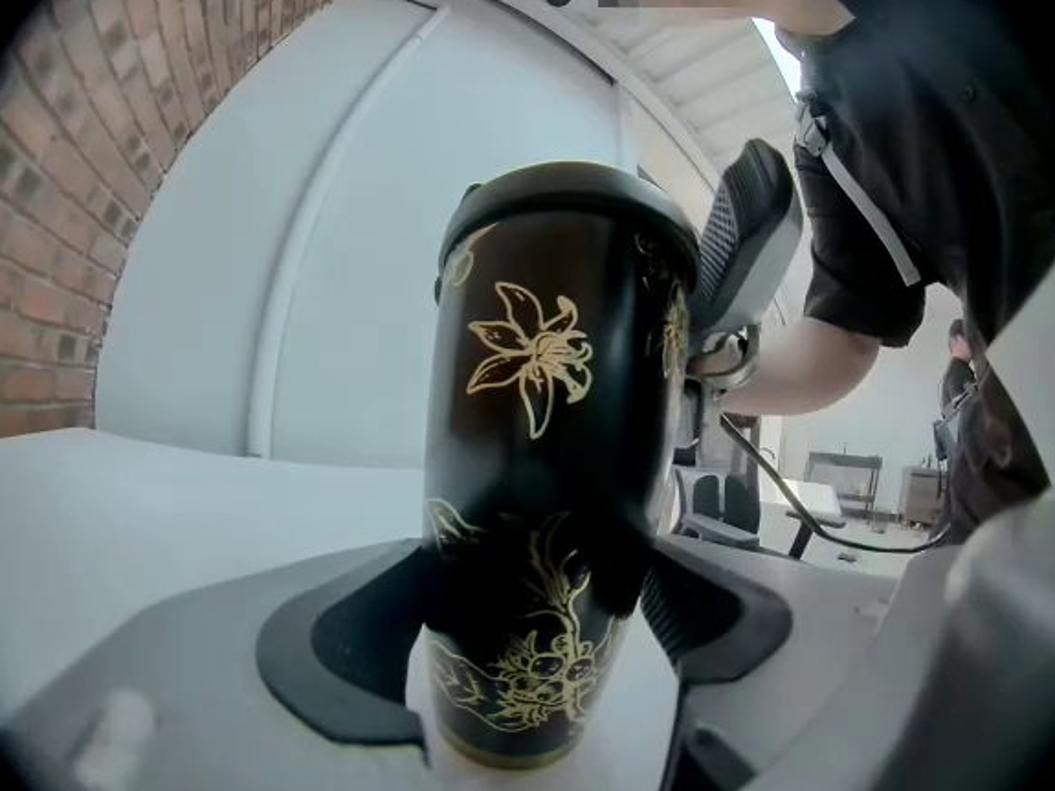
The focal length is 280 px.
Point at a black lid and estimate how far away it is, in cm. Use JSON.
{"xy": [555, 186], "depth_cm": 6.8}
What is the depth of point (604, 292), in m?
0.070
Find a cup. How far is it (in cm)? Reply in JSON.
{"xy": [567, 265], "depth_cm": 6.9}
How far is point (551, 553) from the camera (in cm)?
7.1
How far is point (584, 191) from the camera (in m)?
0.067
